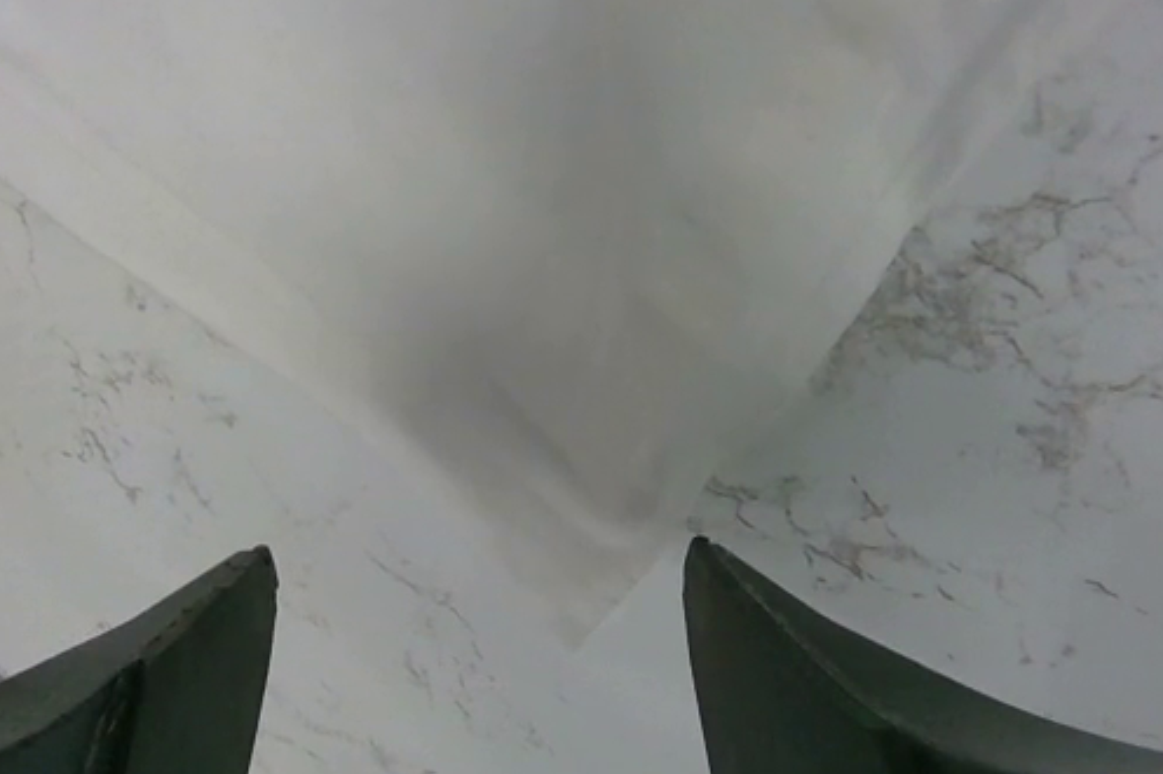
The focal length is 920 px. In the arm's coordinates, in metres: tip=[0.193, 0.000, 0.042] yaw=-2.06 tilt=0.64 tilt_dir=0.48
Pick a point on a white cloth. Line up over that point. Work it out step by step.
White cloth: at (545, 167)
Going straight down, the gripper lands at: (568, 470)
Gap right in the image ≈ -0.006 m
Gap up in the image ≈ 0.056 m
Image right, in the arm's axes = (cos(yaw), sin(yaw)) = (cos(-2.06), sin(-2.06)) = (-0.470, -0.883)
Image up, in the arm's axes = (-sin(yaw), cos(yaw)) = (0.883, -0.470)
Move = gap right × image right + gap up × image up = -0.006 × (-0.470, -0.883) + 0.056 × (0.883, -0.470) = (0.052, -0.021) m
Target = tip + move = (0.193, 0.000) + (0.052, -0.021) = (0.245, -0.021) m
Length of the move = √(0.052² + (-0.021)²) = 0.056 m
Lined up before moving (within 0.02 m)? 0.056 ≥ 0.02, so no
